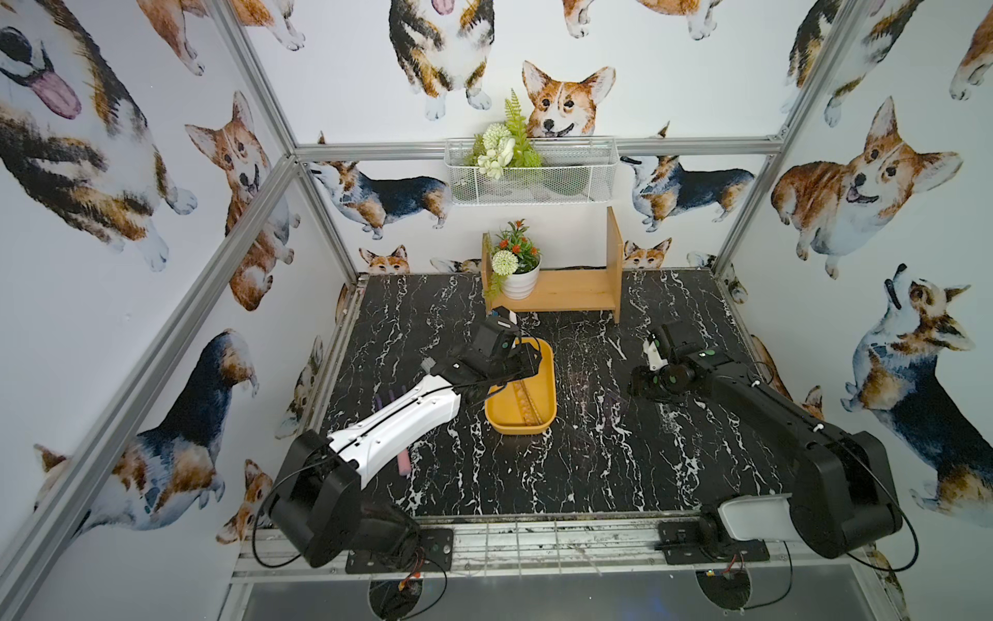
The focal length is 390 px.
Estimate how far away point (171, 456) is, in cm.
60.9
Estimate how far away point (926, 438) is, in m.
0.648
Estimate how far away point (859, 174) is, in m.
0.774
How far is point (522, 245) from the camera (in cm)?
98.3
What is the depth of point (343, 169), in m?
0.997
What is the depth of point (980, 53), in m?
0.563
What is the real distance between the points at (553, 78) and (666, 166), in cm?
37.9
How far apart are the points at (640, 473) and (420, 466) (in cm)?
48.4
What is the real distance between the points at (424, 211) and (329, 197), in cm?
25.2
